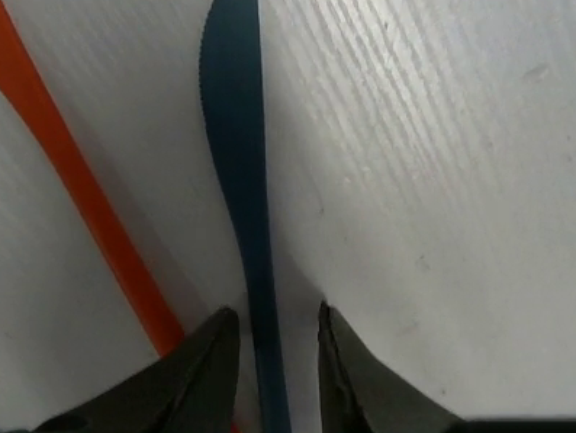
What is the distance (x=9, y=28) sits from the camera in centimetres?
12.4

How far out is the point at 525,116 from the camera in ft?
0.45

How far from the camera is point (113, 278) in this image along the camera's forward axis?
0.466ft

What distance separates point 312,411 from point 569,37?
11.7 centimetres

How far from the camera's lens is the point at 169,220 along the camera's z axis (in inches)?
5.47

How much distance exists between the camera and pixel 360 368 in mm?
98

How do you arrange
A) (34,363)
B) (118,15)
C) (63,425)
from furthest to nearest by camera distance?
(34,363) > (118,15) > (63,425)

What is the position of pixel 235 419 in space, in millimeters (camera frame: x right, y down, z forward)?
(-15, 57, 157)

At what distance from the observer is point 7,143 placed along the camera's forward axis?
5.14 inches

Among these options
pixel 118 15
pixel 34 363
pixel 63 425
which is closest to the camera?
pixel 63 425

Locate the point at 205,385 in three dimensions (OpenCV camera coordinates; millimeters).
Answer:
(-15, 30, 99)

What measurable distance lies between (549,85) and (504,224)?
0.04m

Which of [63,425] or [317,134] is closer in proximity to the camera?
[63,425]

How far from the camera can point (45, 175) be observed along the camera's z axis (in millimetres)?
133

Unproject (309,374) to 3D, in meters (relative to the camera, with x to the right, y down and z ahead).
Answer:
(0.006, 0.044, 0.155)

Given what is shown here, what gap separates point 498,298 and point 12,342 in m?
0.13

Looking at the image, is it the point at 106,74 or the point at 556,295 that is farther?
the point at 556,295

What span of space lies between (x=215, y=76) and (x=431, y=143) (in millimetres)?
54

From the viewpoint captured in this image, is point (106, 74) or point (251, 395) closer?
point (106, 74)

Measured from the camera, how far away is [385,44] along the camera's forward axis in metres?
0.13

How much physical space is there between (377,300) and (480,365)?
0.04 m

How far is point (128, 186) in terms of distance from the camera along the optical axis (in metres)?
0.14

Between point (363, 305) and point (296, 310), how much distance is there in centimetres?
1.8
